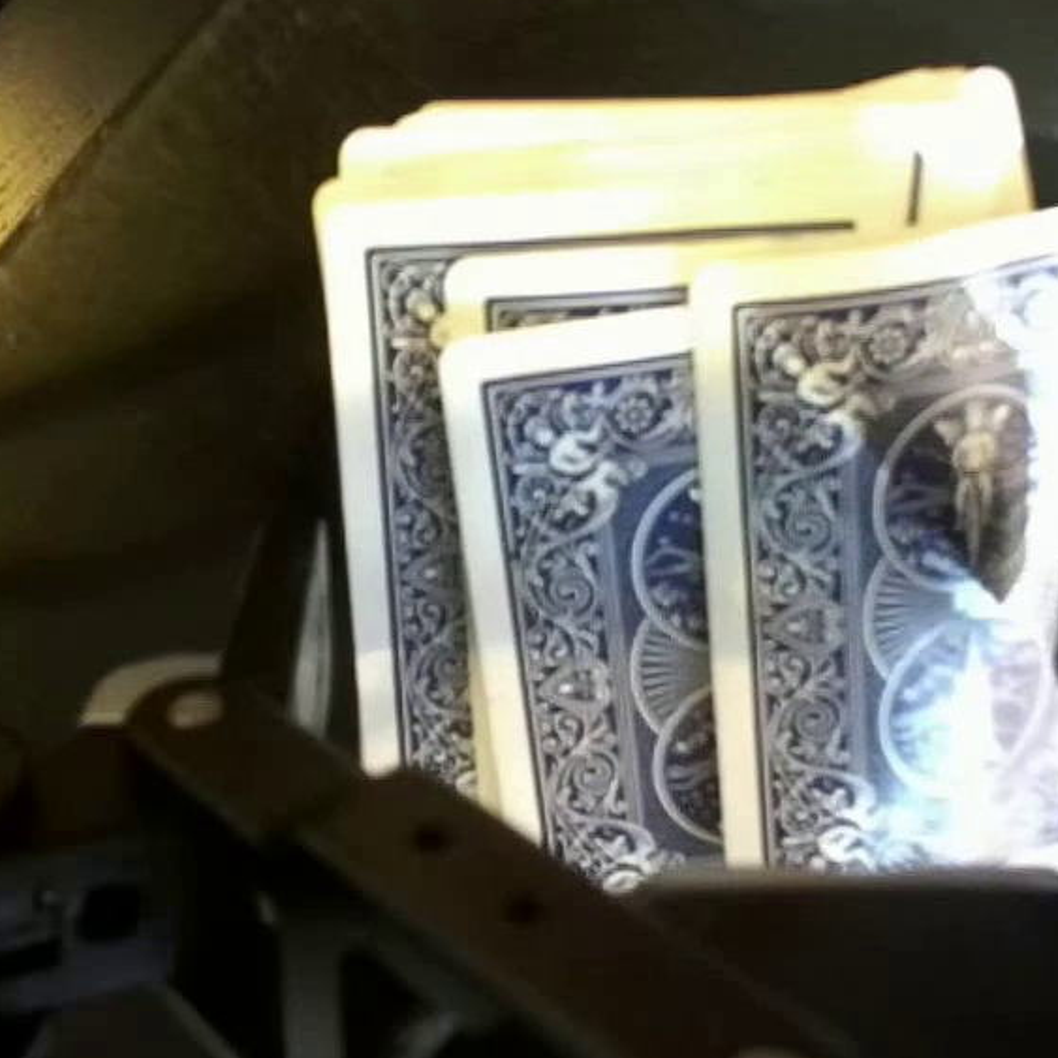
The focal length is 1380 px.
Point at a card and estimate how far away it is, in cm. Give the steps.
Pixel: (566, 397)
Edges: (471, 615), (703, 593)
Size in pixels = √((703 - 471)² + (615 - 593)²) = 233 px
True size ≈ 2.6 cm
Depth = focal length × true size / size in pixels = 1380 × 2.6 / 233 = 15.4 cm
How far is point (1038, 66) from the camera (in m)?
0.155
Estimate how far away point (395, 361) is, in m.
0.149
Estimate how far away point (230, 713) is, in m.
0.114
